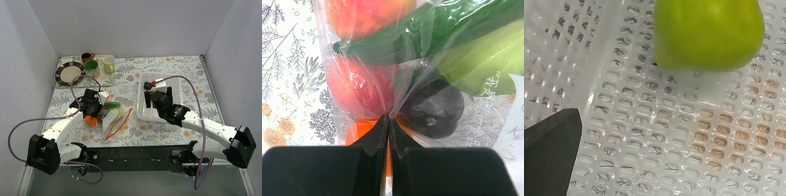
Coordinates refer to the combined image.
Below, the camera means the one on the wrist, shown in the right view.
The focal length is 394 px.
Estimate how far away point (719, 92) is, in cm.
31.6
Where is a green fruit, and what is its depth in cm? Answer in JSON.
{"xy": [708, 19], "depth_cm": 24.0}
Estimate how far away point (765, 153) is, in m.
0.308
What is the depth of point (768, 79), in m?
0.324
